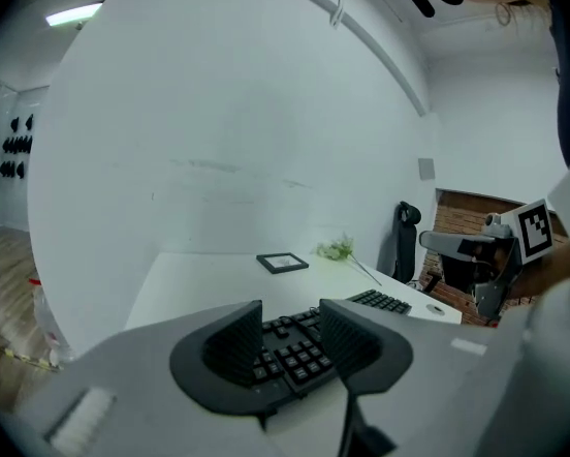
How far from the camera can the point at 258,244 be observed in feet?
1.91

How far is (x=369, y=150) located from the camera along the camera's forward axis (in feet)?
2.48

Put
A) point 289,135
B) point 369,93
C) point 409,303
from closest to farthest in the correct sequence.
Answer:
point 409,303 → point 289,135 → point 369,93

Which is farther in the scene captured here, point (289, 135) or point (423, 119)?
point (423, 119)

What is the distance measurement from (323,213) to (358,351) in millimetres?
654

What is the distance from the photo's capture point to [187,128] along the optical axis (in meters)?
0.38

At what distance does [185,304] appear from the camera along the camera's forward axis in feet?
0.88

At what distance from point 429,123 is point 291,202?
188.6cm

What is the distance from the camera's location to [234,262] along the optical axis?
0.49 meters

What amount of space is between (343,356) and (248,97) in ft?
2.15

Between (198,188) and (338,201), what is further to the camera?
(338,201)

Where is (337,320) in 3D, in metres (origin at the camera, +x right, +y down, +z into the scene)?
(0.034, 0.061, 0.092)

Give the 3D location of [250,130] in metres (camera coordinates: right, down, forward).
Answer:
(-0.120, -0.326, 0.469)

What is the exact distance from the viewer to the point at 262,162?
517 millimetres

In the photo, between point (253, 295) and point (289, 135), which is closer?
point (253, 295)

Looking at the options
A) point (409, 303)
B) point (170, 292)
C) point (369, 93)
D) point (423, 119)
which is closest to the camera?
point (170, 292)

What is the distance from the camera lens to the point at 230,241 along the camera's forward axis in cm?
53.0

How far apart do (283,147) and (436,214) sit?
5.769ft

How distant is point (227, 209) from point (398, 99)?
1.44 metres

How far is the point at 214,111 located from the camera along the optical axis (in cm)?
40.1

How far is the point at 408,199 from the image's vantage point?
1138mm

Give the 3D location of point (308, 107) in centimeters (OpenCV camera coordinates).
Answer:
(8.7, -49.6, 53.5)

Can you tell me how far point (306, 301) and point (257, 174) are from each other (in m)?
0.42
